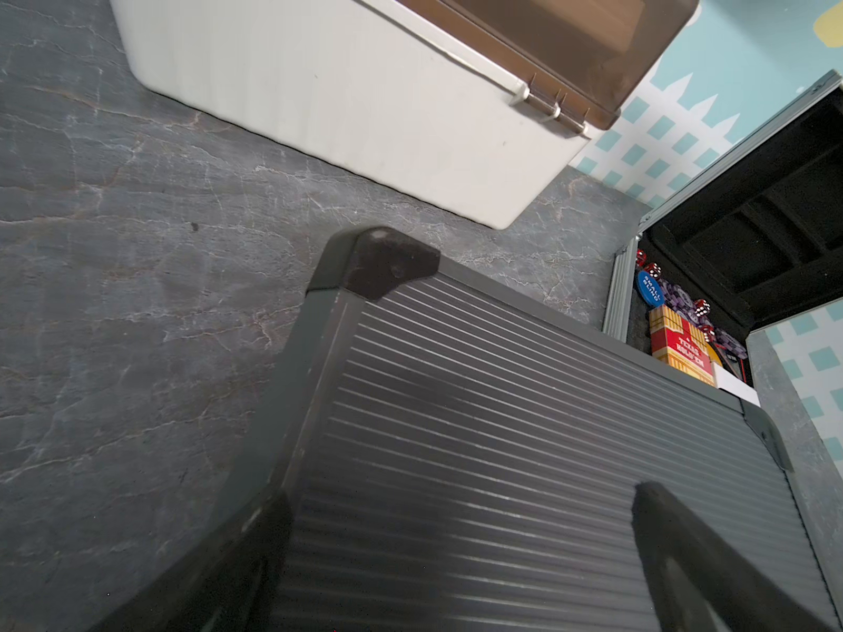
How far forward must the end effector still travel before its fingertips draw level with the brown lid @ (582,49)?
0.206 meters
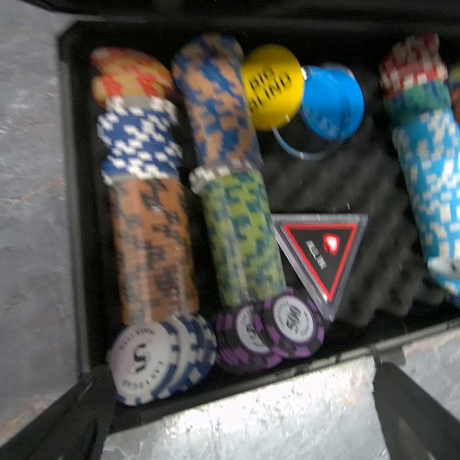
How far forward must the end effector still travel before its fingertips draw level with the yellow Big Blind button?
0.139 meters
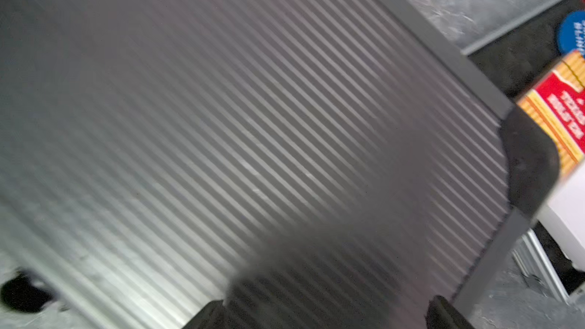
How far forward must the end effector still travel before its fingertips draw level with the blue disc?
0.202 meters
